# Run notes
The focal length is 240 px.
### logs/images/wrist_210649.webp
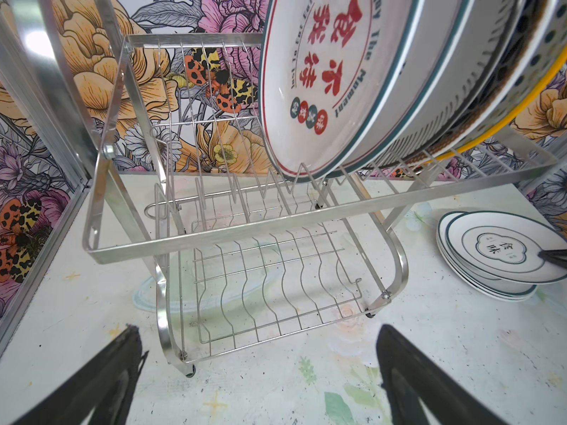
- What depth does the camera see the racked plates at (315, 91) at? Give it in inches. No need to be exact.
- 8 inches.
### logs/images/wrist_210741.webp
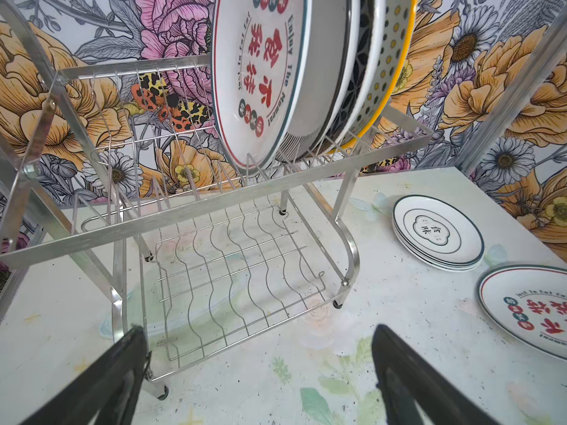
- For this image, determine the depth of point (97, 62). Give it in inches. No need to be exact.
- 15 inches.
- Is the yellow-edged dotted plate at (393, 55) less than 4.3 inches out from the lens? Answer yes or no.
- No.
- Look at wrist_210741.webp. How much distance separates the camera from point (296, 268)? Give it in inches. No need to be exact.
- 19 inches.
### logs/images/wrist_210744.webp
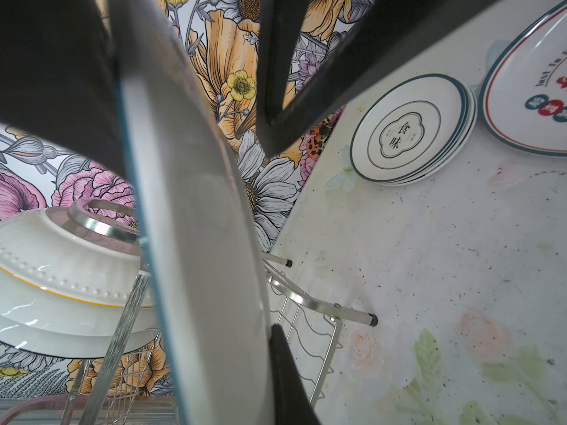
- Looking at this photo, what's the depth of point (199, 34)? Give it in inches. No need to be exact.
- 18 inches.
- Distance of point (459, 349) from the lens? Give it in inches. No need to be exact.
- 12 inches.
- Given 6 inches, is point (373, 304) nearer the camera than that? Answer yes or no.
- No.
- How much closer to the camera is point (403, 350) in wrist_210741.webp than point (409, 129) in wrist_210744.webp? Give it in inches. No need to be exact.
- 13 inches.
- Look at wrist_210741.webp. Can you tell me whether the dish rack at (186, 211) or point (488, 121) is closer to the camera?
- The dish rack at (186, 211).
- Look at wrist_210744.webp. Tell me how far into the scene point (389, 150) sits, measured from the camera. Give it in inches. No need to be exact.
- 17 inches.
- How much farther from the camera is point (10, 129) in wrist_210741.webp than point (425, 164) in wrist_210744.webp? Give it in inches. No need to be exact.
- 2 inches.
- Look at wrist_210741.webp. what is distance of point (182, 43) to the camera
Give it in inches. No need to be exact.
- 16 inches.
